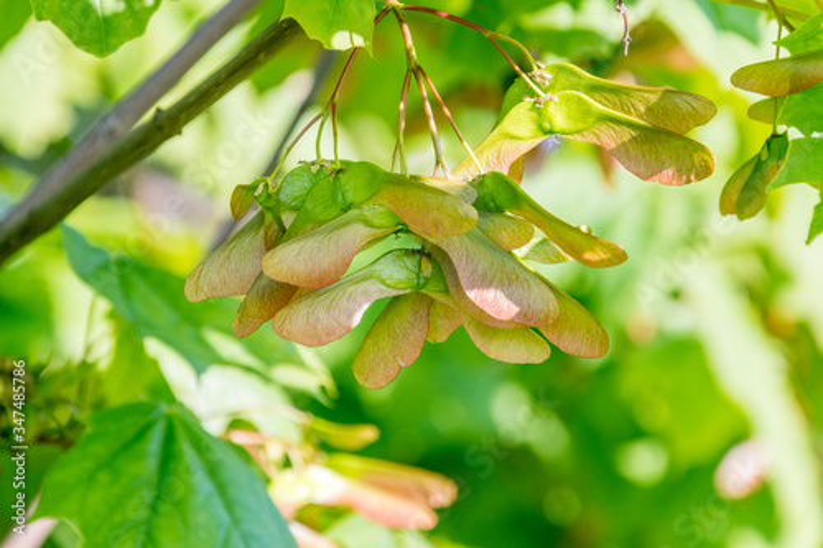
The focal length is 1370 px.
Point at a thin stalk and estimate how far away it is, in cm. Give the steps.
Position in the image: (422, 89)
Endpoints: (395, 5), (446, 175)
Apparent span = √((446 - 395)² + (175 - 5)²) = 177 px
True span ≈ 4.5 cm
Distance from the camera = focal length × true span / apparent span = 1370 × 4.5 / 177 = 34.8 cm
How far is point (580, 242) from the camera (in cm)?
32.2
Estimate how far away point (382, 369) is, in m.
0.328
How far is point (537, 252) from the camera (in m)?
0.336
